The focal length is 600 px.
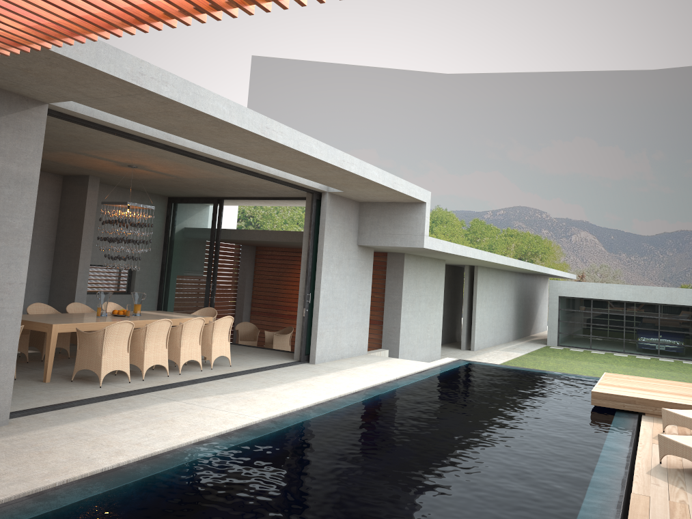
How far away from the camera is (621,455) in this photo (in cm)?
667

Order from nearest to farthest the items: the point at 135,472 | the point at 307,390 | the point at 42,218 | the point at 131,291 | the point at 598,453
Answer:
the point at 135,472
the point at 598,453
the point at 307,390
the point at 42,218
the point at 131,291

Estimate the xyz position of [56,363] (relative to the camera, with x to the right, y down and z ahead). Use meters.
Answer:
(-4.49, 1.60, 9.52)

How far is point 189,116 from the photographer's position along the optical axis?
6346mm

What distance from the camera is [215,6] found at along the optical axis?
312 cm

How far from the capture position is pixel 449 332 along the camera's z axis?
23.7m

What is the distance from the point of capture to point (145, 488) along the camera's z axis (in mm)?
4726

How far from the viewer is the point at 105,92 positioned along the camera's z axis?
5.63 metres

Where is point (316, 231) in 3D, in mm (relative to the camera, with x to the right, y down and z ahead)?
(-571, -556, 11731)

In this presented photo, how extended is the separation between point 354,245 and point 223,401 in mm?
5614

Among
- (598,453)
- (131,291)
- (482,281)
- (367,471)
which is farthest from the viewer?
(482,281)

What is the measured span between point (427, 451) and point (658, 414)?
14.4ft

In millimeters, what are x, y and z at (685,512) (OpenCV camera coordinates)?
(2724, 2021, 5034)

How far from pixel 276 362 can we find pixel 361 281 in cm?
282

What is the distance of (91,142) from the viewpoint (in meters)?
8.19

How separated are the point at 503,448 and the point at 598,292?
20592 millimetres

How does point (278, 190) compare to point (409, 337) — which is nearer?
point (278, 190)

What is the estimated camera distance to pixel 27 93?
5.87 metres

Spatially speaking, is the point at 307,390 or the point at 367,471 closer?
the point at 367,471

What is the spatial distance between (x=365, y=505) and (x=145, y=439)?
7.99 feet

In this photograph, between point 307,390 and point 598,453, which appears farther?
point 307,390

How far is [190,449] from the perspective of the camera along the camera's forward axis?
5787 millimetres

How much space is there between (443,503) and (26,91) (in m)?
5.32
